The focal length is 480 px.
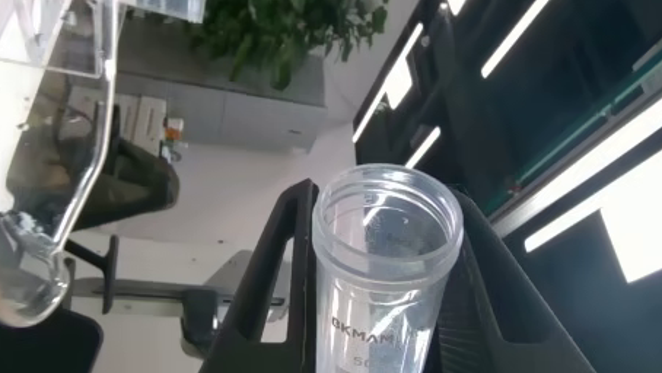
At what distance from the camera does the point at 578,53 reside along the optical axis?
3.42 metres

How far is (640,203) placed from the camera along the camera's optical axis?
2794 mm

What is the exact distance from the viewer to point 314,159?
13.234ft

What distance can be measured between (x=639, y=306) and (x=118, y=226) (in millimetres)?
3414

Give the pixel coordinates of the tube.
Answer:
[375,303]

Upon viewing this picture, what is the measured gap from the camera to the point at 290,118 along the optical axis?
3533 mm

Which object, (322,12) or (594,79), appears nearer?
(322,12)

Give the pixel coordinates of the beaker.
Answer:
(19, 143)

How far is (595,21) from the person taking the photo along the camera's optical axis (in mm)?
3319

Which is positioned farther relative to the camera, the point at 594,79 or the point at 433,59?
the point at 433,59

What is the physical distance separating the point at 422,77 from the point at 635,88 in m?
2.66

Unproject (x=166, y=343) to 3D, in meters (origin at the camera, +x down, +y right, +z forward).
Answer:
(0.975, -1.019, 2.880)

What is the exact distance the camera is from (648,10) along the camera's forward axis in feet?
9.68

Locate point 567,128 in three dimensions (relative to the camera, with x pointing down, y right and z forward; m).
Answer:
(-0.379, 1.574, 3.149)

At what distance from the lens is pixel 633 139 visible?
274.5 cm

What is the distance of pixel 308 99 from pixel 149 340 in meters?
1.93

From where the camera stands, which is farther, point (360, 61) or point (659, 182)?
point (360, 61)

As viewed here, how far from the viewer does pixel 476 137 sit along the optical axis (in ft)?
14.37

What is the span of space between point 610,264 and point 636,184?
62.5 cm
